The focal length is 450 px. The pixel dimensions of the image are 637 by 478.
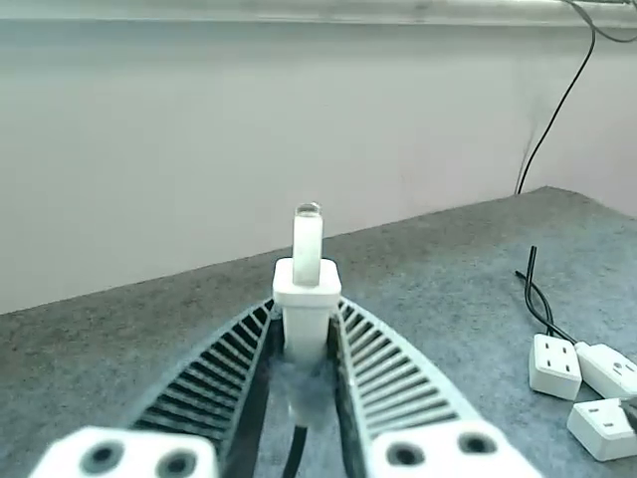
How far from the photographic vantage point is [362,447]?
3.09 inches

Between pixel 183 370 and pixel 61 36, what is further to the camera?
pixel 61 36

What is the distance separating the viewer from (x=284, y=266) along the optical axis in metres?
0.131

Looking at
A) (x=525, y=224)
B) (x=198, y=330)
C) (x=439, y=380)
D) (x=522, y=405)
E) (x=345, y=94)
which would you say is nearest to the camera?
(x=439, y=380)

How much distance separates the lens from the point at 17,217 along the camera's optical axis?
0.373 metres

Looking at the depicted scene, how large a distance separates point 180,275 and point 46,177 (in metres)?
0.150

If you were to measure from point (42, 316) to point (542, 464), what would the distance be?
16.16 inches

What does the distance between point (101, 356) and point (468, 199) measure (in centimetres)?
48.8

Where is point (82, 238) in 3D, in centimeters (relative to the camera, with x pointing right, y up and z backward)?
(-21.2, 0.0, -40.5)

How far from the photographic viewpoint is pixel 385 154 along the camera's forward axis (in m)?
0.522

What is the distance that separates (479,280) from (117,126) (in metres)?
0.365

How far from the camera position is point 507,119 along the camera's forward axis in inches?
23.10

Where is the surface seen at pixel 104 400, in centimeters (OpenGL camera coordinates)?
(-15.0, -11.3, -31.5)

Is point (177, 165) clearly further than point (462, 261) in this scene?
No

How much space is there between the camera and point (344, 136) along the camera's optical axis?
484mm

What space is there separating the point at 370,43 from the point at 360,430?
1.408ft

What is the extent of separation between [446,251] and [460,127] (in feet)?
0.524

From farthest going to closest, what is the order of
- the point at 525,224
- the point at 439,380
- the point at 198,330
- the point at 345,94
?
the point at 525,224
the point at 345,94
the point at 198,330
the point at 439,380

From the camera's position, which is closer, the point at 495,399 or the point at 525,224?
the point at 495,399

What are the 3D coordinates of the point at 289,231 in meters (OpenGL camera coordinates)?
(-0.033, 0.008, -0.506)

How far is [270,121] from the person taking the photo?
435mm

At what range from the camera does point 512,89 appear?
56.5 cm

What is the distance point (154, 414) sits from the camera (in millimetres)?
84
